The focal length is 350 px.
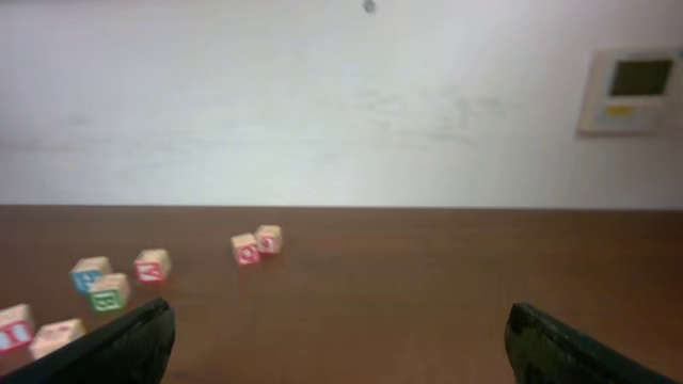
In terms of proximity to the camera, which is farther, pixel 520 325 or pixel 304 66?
pixel 304 66

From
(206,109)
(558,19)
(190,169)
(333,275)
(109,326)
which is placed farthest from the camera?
(190,169)

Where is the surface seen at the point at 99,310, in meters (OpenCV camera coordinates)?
(-0.277, 0.139, 0.398)

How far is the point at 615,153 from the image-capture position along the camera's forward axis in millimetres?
572

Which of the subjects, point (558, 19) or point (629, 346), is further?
point (558, 19)

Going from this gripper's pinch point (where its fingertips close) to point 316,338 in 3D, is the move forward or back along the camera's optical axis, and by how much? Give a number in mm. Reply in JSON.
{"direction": "forward", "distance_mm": 258}

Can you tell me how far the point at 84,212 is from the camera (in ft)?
2.176

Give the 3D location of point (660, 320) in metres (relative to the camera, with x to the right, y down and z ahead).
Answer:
(0.337, 0.136, 0.360)

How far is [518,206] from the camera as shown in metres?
0.626

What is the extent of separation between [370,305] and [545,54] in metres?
0.459

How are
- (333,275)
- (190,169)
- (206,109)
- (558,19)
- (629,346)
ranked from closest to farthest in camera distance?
(629,346), (333,275), (558,19), (206,109), (190,169)

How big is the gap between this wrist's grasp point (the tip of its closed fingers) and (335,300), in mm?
326

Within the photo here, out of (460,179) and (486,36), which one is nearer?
(486,36)

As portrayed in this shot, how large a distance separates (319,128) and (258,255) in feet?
0.794

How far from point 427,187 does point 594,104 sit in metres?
0.286

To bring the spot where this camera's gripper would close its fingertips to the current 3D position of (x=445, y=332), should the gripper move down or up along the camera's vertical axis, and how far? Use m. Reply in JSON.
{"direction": "down", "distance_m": 0.111}

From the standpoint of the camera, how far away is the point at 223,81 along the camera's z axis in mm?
583

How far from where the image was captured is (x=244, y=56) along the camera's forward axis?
56.4 centimetres

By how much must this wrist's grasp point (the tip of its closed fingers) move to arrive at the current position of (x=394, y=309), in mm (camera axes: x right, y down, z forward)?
(63, 99, 293)

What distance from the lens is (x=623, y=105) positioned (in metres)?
0.527

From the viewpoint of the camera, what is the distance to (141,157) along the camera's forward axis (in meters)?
0.649

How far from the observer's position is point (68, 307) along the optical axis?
1.338 feet

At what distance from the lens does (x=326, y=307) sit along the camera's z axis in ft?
1.297

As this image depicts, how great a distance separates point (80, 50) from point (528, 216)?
814 mm

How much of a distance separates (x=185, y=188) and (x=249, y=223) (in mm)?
170

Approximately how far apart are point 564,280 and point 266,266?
0.384m

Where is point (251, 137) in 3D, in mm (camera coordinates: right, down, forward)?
(-155, -96, 617)
